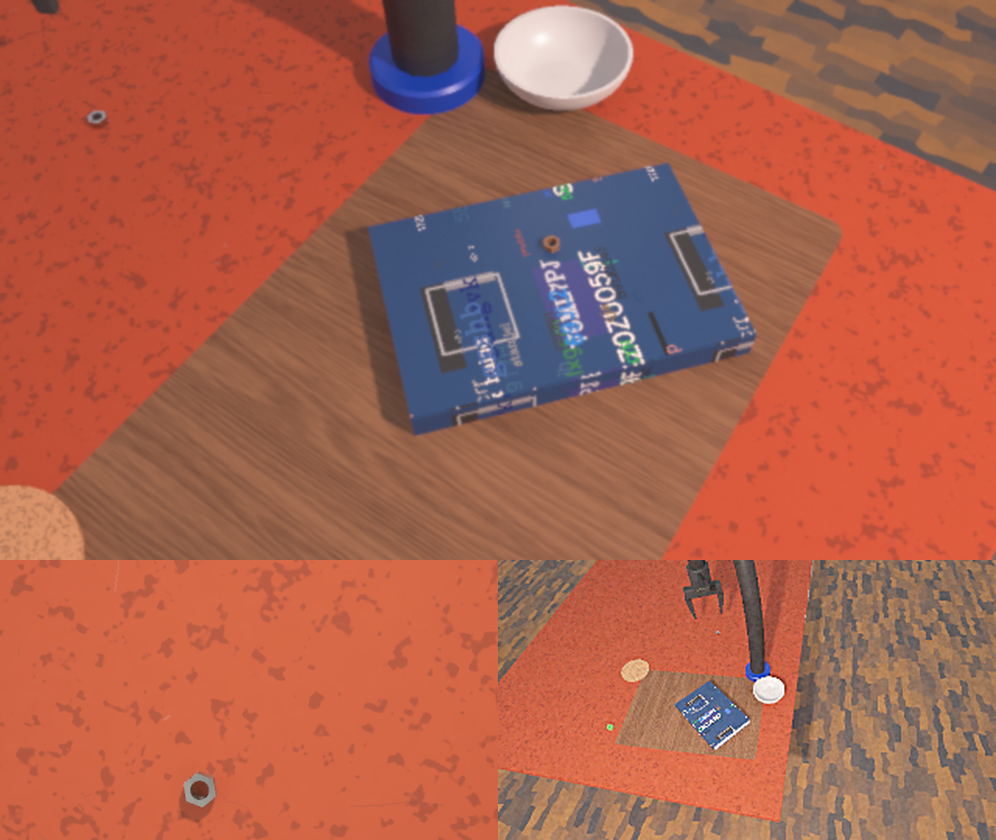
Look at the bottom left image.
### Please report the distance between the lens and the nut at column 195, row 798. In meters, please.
The depth is 0.229 meters.

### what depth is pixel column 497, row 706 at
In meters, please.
About 0.229 meters from the camera.

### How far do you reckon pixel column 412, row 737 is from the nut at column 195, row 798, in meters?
Straight line: 0.097 meters.

